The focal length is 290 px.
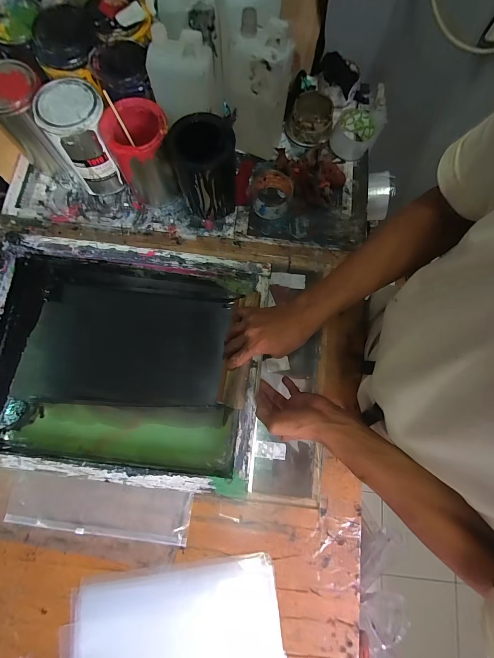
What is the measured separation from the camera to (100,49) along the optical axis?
47.2cm

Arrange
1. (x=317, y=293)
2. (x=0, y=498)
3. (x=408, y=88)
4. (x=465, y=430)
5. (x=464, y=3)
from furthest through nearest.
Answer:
(x=408, y=88) → (x=464, y=3) → (x=0, y=498) → (x=317, y=293) → (x=465, y=430)

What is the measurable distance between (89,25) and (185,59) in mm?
216

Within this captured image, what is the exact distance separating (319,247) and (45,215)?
55.7 cm

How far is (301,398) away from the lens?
0.428 m

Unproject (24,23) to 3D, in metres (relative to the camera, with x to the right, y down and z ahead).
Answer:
(-0.380, -0.521, 0.487)

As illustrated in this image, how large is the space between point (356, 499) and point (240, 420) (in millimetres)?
238

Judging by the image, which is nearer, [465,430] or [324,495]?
[465,430]

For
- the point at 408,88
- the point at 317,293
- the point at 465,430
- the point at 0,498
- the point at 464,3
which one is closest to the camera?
the point at 465,430

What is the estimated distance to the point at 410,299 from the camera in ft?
1.083

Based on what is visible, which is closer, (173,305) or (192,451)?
(192,451)

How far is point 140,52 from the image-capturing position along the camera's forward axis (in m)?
0.490

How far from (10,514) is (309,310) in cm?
57.5

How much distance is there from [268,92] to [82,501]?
0.758 m

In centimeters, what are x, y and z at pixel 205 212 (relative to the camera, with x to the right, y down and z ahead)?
(-8.3, -23.3, 57.2)

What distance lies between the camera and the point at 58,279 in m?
0.545

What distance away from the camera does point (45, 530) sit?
1.514 ft

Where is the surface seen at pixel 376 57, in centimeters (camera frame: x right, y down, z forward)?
(31.8, -66.7, 70.0)

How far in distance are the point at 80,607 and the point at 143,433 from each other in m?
0.266

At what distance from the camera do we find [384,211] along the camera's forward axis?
25.76 inches

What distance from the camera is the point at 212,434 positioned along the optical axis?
500 mm

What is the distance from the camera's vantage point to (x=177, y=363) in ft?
1.704

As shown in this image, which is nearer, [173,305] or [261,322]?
[261,322]
